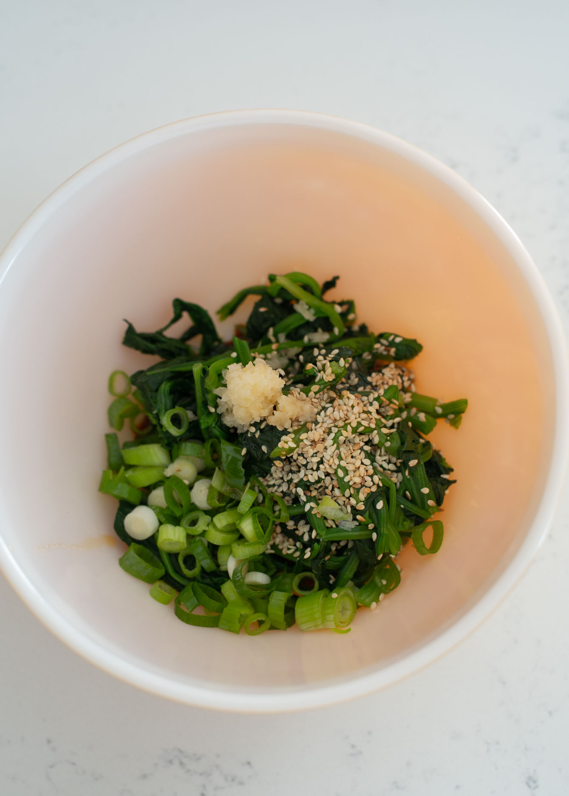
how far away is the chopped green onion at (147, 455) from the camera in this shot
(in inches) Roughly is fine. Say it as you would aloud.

ten inches

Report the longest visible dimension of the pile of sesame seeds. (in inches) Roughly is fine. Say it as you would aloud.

three inches

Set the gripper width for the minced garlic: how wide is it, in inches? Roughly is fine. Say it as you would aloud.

one inch

